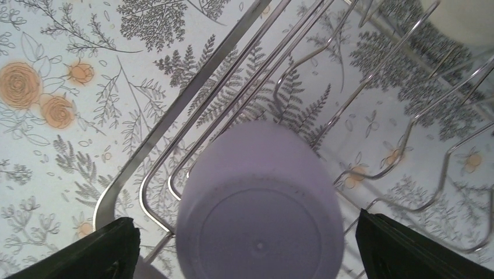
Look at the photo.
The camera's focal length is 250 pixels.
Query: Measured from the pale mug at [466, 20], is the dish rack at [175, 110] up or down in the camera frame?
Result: Down
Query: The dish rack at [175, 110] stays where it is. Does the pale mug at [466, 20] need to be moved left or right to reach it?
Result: Left
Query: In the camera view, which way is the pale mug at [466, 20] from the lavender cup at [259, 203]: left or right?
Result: Right
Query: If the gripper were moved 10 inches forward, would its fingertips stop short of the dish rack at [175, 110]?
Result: No
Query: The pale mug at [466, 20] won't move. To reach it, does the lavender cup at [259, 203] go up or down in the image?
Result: Up
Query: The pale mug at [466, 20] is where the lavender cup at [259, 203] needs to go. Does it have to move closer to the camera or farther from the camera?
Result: Farther
